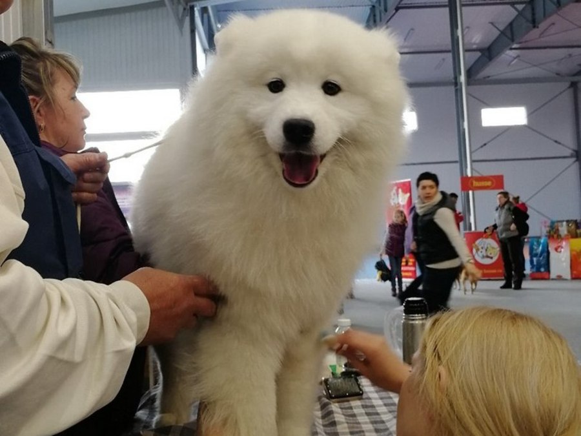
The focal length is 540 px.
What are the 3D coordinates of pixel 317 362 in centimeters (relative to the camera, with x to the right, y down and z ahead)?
(7, 38, 144)

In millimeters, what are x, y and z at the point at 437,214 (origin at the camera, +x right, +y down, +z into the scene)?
(1087, -24, 4027)

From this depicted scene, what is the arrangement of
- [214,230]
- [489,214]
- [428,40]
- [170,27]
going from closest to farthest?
[214,230], [170,27], [428,40], [489,214]

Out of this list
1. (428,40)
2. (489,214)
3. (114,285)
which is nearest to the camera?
(114,285)

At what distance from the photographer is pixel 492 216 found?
13.1 metres

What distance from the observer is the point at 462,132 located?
8945 millimetres

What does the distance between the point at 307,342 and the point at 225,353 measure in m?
0.24

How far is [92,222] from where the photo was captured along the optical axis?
4.73 ft

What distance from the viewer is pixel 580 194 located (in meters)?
13.0

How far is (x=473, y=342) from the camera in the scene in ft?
2.70

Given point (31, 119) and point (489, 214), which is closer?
point (31, 119)

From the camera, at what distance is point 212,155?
1263mm

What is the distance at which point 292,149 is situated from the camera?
1206 mm

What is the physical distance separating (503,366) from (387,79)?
79 cm

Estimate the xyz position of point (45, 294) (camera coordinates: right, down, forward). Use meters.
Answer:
(-0.33, 0.10, 0.74)

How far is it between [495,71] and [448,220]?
1032cm

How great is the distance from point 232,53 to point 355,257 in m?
0.58

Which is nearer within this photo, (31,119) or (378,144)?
(31,119)

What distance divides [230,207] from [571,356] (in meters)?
0.74

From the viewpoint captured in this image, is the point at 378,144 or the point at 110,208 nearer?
the point at 378,144

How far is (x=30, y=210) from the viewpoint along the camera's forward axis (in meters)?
0.96

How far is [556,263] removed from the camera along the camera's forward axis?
9.11m

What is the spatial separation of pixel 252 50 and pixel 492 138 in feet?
42.8
